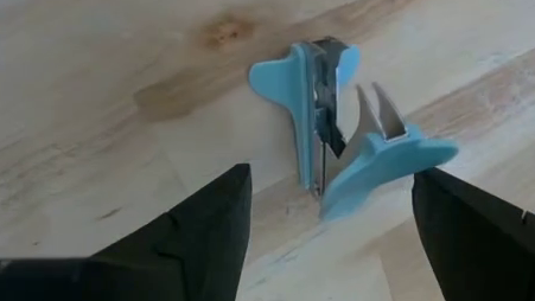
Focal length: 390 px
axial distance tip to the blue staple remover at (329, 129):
1.4 cm.
